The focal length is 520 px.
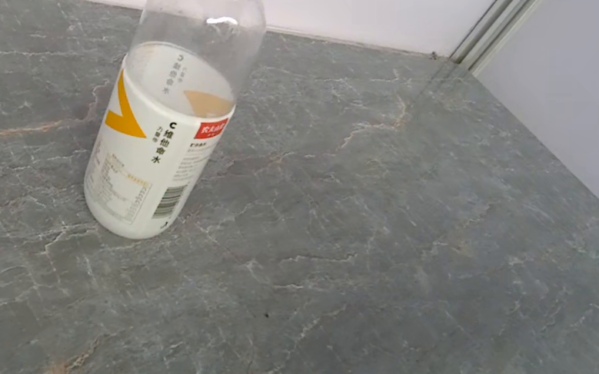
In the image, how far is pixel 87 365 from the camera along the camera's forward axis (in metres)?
0.255

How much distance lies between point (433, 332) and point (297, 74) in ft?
0.951

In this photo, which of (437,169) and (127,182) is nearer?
(127,182)

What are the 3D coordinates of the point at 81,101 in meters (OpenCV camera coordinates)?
(-0.170, -0.064, 0.381)

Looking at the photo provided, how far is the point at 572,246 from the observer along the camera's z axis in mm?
634

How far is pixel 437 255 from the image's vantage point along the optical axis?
1.627ft

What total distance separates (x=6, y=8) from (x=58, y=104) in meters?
0.124

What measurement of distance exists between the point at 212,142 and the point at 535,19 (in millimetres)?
717

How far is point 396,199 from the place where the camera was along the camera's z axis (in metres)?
0.524

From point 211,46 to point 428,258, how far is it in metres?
0.301

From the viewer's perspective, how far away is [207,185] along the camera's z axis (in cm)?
39.9

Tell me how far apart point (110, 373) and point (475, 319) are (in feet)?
0.986

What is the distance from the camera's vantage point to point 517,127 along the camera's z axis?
0.795m

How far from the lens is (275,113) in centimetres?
51.8

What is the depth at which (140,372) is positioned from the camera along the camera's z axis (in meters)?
0.271

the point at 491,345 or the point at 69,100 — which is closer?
the point at 69,100

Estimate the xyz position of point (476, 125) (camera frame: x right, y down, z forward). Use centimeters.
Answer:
(20.1, -7.3, 73.4)

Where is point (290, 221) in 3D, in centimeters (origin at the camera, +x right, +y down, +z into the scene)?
(-1.1, 2.5, 42.1)

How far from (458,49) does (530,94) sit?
0.119 meters

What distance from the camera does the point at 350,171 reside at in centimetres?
51.7

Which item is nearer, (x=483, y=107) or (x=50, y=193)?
(x=50, y=193)

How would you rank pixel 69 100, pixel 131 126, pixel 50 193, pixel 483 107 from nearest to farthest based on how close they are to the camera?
pixel 131 126
pixel 50 193
pixel 69 100
pixel 483 107

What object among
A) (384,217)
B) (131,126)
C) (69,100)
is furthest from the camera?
(384,217)
